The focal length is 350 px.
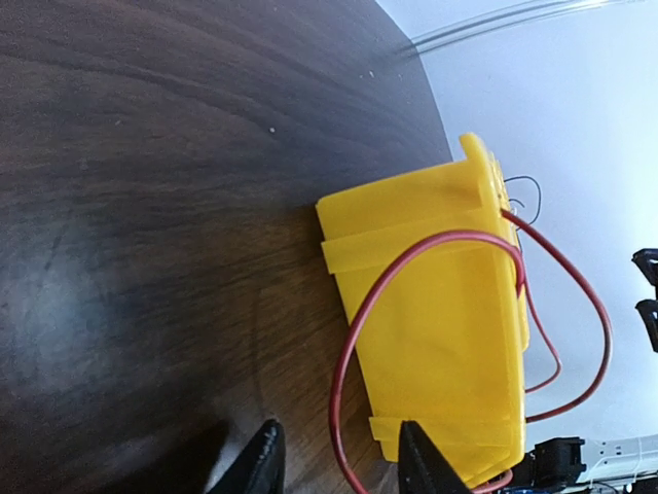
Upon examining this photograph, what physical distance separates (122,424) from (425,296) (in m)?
0.116

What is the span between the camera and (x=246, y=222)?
0.120 meters

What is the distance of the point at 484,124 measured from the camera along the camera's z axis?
0.571m

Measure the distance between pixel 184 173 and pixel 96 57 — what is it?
0.156ft

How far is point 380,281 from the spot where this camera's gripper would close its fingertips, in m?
0.048

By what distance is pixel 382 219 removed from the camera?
0.463 feet

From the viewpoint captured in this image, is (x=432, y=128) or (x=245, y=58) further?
(x=432, y=128)

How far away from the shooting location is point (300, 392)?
12.7 centimetres

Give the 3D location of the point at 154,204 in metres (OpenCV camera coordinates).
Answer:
(-0.052, -0.015, 0.088)

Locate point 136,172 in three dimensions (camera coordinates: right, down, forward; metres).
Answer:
(-0.057, -0.024, 0.084)

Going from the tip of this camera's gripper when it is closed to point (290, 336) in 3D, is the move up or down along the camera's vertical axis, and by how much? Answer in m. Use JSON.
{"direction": "up", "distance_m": 0.023}

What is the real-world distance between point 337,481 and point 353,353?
0.205 ft

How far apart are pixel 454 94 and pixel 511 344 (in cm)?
60.3

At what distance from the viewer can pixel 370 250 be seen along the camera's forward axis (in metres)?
0.142

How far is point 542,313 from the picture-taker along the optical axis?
58.8 cm

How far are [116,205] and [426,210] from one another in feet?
0.346

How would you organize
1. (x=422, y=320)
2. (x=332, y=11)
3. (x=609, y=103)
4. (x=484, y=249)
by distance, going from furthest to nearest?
(x=609, y=103) > (x=332, y=11) > (x=422, y=320) > (x=484, y=249)

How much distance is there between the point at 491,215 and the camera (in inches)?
4.42

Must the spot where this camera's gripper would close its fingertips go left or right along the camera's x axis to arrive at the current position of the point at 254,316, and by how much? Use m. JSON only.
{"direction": "left", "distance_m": 0.030}

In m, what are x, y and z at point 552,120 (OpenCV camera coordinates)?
(0.389, -0.246, 0.510)

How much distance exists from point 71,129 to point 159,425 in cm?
8.1

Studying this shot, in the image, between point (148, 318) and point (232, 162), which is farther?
point (232, 162)

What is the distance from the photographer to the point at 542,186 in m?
0.543

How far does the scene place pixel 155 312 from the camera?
0.083m

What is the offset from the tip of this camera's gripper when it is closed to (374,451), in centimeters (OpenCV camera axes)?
(1.9, 5.2, 7.3)

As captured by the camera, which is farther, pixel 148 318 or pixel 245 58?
pixel 245 58

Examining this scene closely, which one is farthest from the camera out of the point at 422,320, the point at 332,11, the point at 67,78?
the point at 332,11
